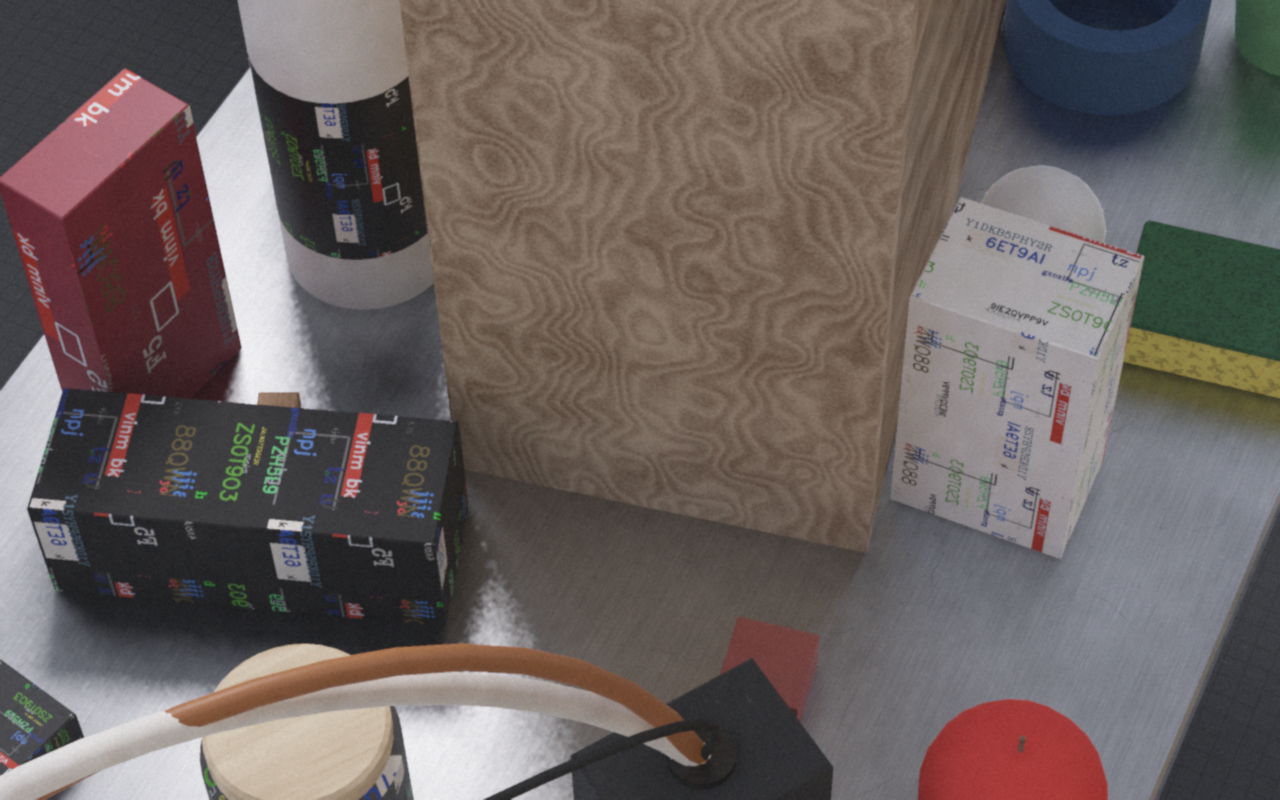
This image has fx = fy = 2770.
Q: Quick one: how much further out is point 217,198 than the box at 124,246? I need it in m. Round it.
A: 0.2
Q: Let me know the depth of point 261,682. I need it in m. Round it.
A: 1.0
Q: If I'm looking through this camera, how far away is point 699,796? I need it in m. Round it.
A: 1.2
